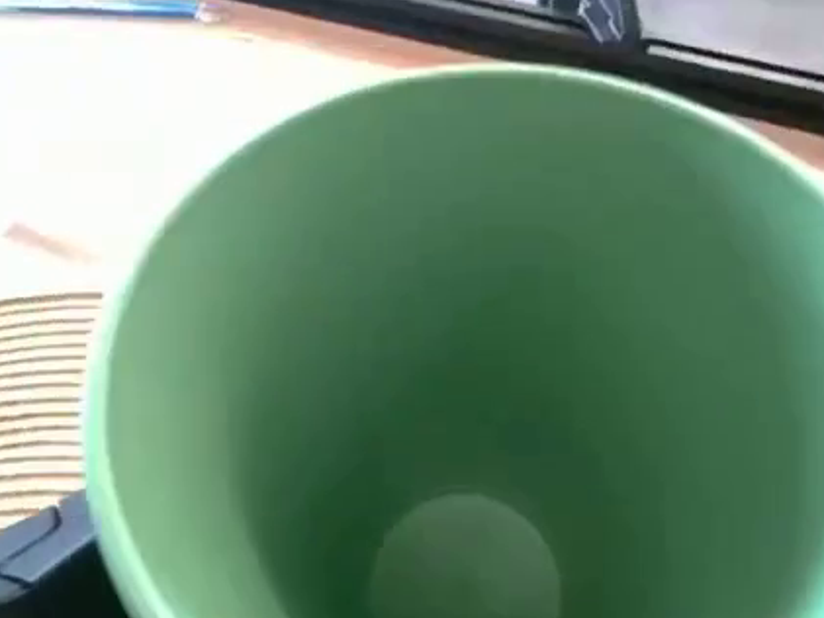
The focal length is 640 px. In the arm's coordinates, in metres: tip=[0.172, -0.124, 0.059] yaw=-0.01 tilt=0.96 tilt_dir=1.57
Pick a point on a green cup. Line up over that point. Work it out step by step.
Green cup: pixel (503, 405)
Spot straight below the gripper: (469, 568)
Gap right in the image ≈ 0.004 m
Gap up in the image ≈ 0.013 m
Image right, in the arm's axes = (cos(yaw), sin(yaw)) = (cos(-0.01), sin(-0.01)) = (1.000, -0.010)
Image up, in the arm's axes = (-sin(yaw), cos(yaw)) = (0.010, 1.000)
Move = gap right × image right + gap up × image up = 0.004 × (1.000, -0.010) + 0.013 × (0.010, 1.000) = (0.004, 0.013) m
Goal = tip + move = (0.172, -0.124) + (0.004, 0.013) = (0.176, -0.111) m
Length of the move = √(0.004² + 0.013²) = 0.014 m
Lined up before the move (within 0.02 m)? 0.014 < 0.02, so yes
